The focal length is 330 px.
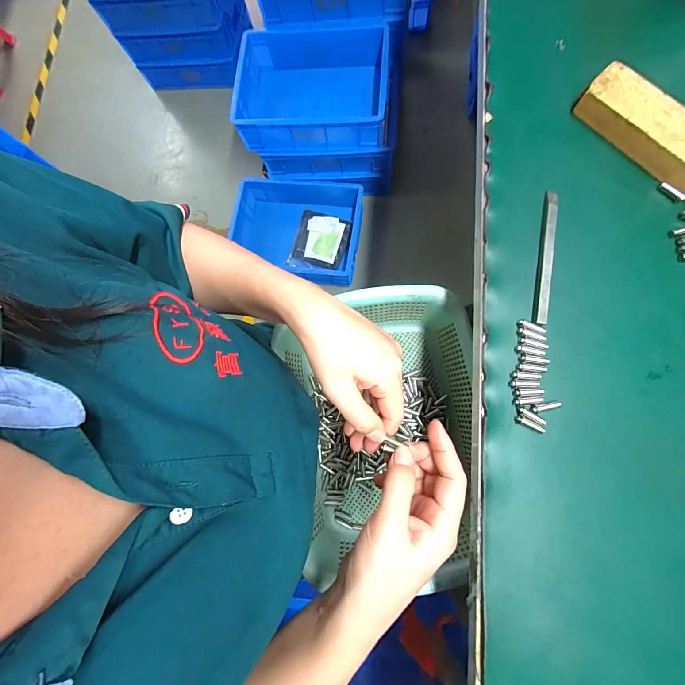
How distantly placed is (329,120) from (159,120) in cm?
86.6

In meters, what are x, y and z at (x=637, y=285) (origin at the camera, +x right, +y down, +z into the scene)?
(0.245, -0.048, 0.274)

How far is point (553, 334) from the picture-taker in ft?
0.88

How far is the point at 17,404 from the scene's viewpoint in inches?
4.72

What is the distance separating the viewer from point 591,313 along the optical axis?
273mm

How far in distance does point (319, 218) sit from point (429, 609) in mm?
1036

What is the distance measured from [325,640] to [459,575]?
16.1 centimetres

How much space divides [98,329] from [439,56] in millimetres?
1510

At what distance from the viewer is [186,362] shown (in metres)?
0.20

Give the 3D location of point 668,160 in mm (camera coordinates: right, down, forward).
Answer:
(266, -149, 270)

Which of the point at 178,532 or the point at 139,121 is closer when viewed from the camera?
the point at 178,532

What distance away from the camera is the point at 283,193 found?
1.10 metres

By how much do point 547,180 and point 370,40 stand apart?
923mm

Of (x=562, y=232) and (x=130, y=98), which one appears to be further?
(x=130, y=98)

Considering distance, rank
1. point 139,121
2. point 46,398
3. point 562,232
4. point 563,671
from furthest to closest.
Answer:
point 139,121, point 562,232, point 563,671, point 46,398

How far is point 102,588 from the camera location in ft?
0.41

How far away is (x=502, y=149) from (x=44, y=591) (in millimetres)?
419

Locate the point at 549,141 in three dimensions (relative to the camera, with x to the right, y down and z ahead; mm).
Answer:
(190, -185, 303)

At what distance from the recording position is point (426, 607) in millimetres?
484

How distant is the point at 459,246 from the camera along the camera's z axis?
116.8 cm

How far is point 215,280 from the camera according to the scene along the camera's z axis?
291 millimetres

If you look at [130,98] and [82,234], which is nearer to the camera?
[82,234]

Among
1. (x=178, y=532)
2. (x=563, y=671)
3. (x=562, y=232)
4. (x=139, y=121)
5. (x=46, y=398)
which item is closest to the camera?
(x=46, y=398)
